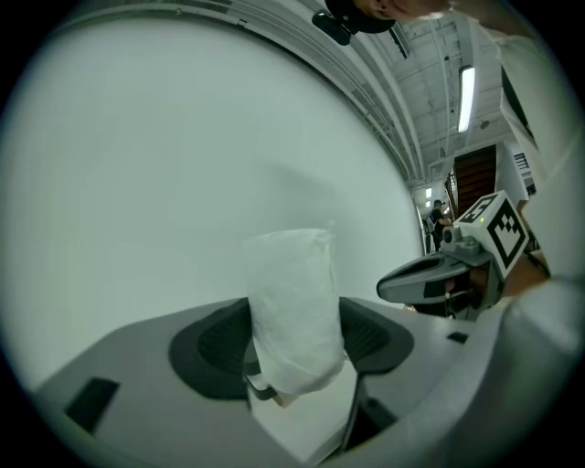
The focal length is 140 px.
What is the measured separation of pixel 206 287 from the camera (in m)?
0.172

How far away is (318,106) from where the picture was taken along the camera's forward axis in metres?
0.539

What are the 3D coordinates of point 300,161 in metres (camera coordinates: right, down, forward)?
(0.018, -0.195, 0.350)

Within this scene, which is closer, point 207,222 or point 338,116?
point 207,222

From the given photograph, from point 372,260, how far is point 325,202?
1.126ft

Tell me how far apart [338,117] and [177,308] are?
1.070 meters

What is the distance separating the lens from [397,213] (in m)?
1.064

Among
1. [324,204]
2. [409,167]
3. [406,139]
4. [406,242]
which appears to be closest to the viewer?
[324,204]

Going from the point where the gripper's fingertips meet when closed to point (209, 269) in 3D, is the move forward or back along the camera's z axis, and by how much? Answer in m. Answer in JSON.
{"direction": "forward", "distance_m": 0.070}

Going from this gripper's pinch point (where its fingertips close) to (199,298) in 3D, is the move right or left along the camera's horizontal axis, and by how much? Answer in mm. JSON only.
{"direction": "left", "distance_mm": 141}

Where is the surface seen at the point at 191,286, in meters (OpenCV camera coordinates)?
(-0.143, 0.075, 0.160)

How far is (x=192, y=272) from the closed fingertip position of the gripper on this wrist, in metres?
0.160

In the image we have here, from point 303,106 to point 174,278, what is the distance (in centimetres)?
68.5

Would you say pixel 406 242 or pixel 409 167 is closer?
pixel 406 242

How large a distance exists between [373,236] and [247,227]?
0.556 m

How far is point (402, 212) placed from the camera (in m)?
1.314

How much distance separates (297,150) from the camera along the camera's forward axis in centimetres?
35.2

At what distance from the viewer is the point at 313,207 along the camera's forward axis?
1.131ft

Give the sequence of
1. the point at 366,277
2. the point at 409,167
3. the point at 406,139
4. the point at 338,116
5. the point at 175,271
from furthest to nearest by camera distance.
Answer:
the point at 409,167, the point at 406,139, the point at 338,116, the point at 366,277, the point at 175,271

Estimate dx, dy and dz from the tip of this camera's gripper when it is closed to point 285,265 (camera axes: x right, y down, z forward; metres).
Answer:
(-0.013, -0.035, -0.032)

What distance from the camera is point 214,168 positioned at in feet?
0.680

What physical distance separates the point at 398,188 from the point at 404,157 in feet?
3.214

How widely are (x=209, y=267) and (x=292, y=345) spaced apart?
16.7cm

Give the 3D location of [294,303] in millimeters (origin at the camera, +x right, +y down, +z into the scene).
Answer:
(1, 40, 73)

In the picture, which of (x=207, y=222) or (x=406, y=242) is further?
(x=406, y=242)

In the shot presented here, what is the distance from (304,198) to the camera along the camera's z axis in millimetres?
331

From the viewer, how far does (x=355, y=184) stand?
1.812 feet
